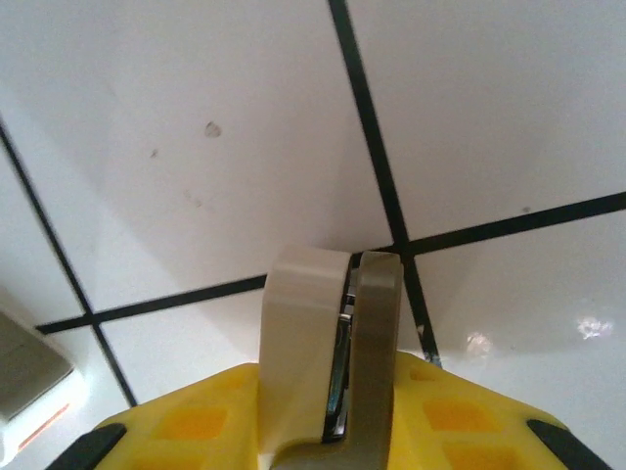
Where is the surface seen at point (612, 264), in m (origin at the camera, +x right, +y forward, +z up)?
(0.067, 0.086, -0.006)

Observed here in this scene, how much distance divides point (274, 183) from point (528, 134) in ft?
0.190

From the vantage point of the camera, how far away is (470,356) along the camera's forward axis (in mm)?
99

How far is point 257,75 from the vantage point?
0.090 m

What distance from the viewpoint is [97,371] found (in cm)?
13.0

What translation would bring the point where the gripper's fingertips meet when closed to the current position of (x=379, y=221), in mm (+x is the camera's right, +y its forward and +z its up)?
(14, 1, 39)

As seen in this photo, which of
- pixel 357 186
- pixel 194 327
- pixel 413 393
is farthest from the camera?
pixel 194 327

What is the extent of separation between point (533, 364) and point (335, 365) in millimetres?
53

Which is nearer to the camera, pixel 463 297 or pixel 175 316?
pixel 463 297

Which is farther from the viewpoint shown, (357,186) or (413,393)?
(357,186)

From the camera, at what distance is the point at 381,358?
0.073m

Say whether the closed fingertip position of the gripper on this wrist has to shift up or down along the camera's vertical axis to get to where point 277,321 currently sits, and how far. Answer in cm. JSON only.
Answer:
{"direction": "up", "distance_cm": 1.8}

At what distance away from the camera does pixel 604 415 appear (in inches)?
3.79

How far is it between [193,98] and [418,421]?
3.36 inches

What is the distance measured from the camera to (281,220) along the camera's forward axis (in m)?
0.099

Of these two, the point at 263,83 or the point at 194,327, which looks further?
the point at 194,327

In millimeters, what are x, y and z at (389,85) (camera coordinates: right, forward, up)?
(17, 84, 34)

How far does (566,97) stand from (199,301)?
0.103 m

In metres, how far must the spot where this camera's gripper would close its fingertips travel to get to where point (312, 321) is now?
0.025

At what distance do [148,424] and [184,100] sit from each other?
0.237 feet

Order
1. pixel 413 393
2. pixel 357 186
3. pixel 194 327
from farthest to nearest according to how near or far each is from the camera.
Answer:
pixel 194 327, pixel 357 186, pixel 413 393

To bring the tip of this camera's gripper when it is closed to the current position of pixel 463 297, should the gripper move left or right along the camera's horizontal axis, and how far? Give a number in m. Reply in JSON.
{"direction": "right", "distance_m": 0.035}

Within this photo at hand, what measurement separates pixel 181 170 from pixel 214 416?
61mm

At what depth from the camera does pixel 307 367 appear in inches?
3.08

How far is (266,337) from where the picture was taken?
0.079 m

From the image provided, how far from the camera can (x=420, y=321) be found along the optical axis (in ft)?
0.326

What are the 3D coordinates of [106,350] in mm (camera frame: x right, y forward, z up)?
(-68, 126, -36)
